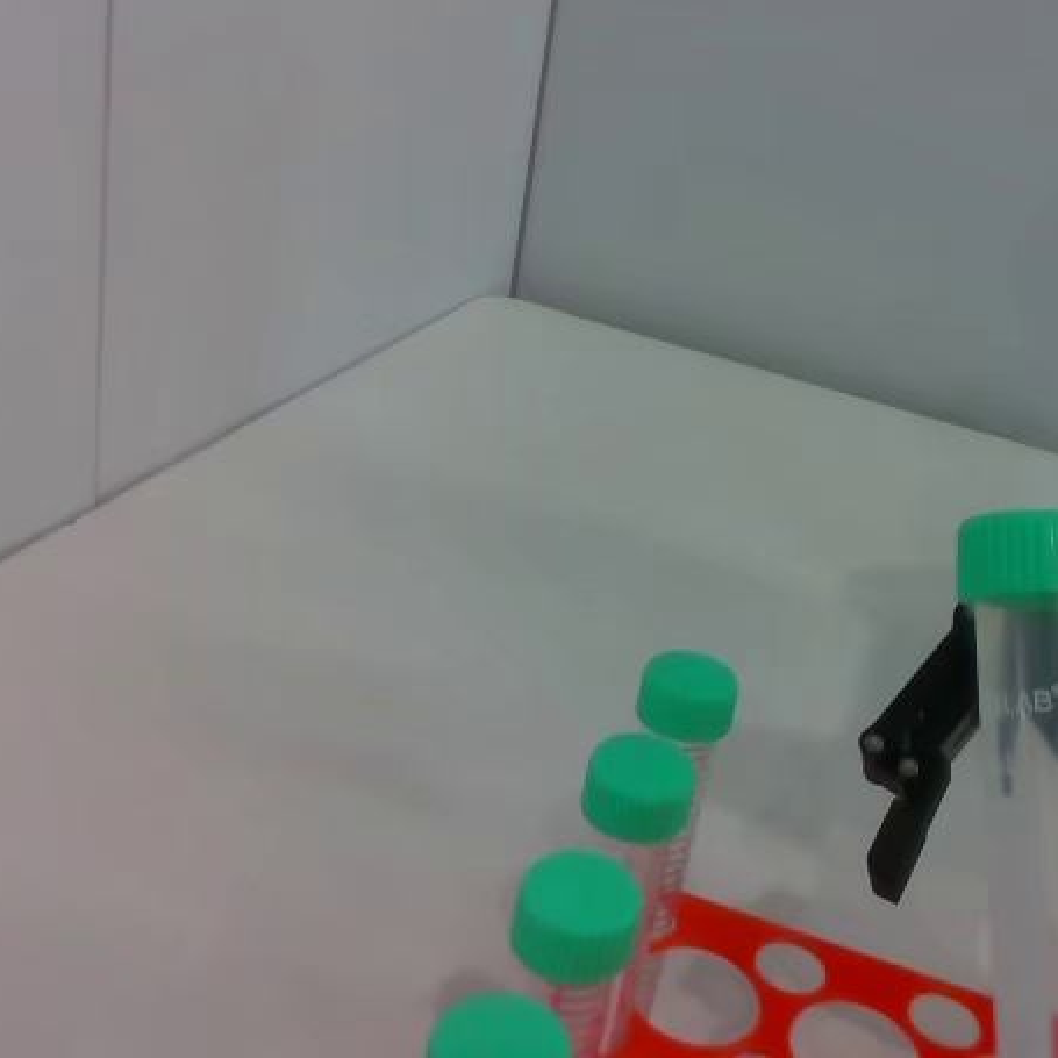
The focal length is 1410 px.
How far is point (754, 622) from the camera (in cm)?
56.2
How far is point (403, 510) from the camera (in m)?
0.579
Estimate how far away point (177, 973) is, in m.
0.349
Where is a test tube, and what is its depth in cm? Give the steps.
Position in the image: (575, 924)
Edges: (512, 930), (624, 966)
Size in pixels = √((624 − 512)² + (966 − 930)²) = 118 px
Real size ≈ 1.9 cm
Depth = focal length × real size ÷ size in pixels = 1410 × 1.9 ÷ 118 = 22.7 cm
